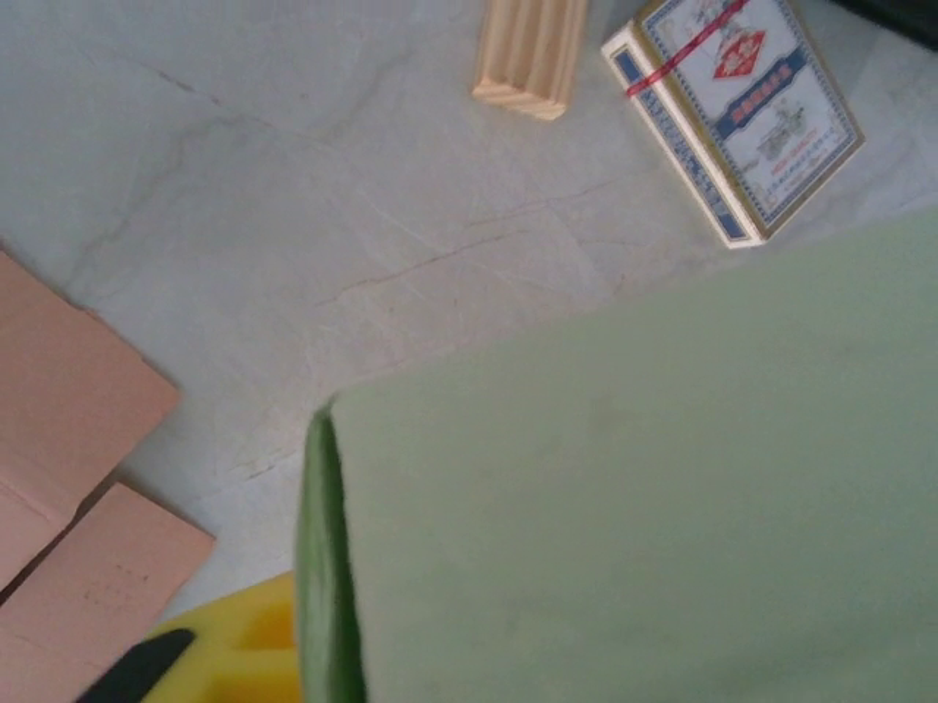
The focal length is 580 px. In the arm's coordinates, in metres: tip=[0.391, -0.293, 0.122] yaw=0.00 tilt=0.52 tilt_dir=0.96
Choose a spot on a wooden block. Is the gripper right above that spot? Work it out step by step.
Wooden block: at (529, 44)
Spot straight below the gripper: (368, 452)
Gap right in the picture ~ 0.046 m
Gap up in the picture ~ 0.126 m
Picture right, in the arm's axes = (cos(yaw), sin(yaw)) = (cos(0.00), sin(0.00)) = (1.000, 0.000)
Picture up, in the arm's axes = (-sin(yaw), cos(yaw)) = (0.000, 1.000)
Move = gap right * picture right + gap up * picture up = 0.046 * (1.000, 0.000) + 0.126 * (0.000, 1.000) = (0.046, 0.126) m
Target = tip + move = (0.391, -0.293) + (0.046, 0.126) = (0.437, -0.167) m
Length of the move = sqrt(0.046**2 + 0.126**2) = 0.134 m
Lined up (within 0.02 m)? 0.134 >= 0.02, so no
